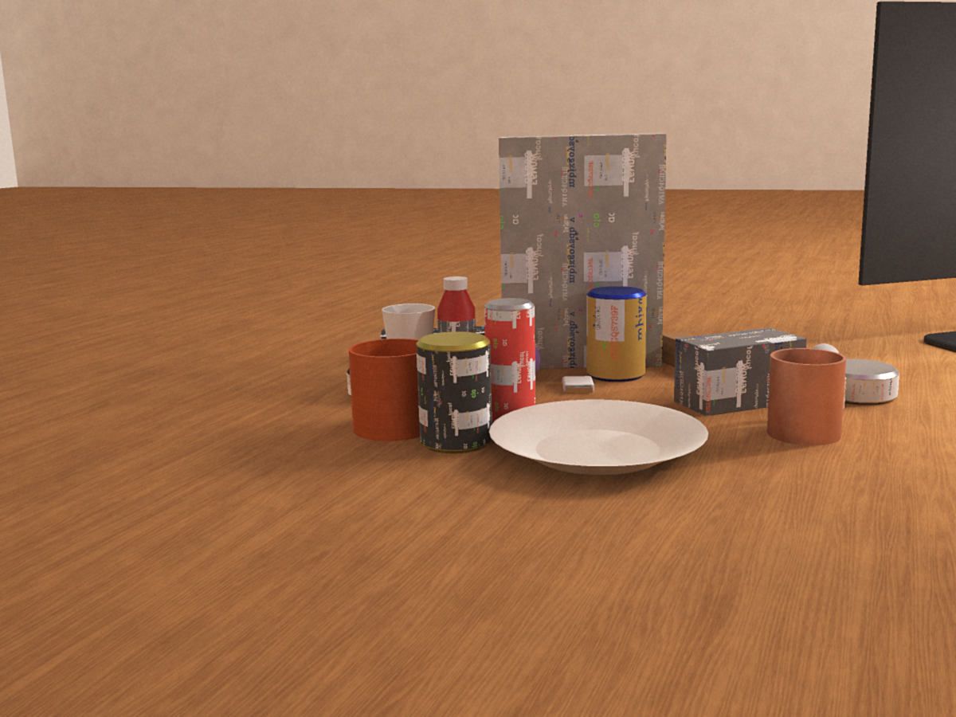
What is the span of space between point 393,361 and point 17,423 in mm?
457

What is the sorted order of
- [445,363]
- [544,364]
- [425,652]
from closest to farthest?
1. [425,652]
2. [445,363]
3. [544,364]

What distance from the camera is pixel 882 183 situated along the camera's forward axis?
1.24 meters

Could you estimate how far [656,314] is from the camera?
4.235 feet

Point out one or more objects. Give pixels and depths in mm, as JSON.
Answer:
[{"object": "mug", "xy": [385, 389], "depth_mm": 1020}, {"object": "box", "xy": [581, 232], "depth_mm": 1269}]

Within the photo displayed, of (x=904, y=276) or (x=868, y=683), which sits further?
(x=904, y=276)

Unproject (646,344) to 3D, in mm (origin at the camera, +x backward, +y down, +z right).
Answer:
(-1301, -18, 221)

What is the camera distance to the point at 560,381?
1250 mm

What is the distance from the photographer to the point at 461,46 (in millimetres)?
4617

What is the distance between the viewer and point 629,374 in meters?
1.23

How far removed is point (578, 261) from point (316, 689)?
0.80 m

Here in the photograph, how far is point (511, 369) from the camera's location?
1.04m

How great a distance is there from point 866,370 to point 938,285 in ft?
2.80

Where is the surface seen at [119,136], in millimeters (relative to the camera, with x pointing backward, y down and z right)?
(-5503, -1229, -1984)

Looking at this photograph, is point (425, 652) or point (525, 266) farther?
point (525, 266)

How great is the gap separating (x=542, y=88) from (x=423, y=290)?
9.255 ft

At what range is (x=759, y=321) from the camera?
157.6 cm

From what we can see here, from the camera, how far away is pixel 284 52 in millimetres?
4984
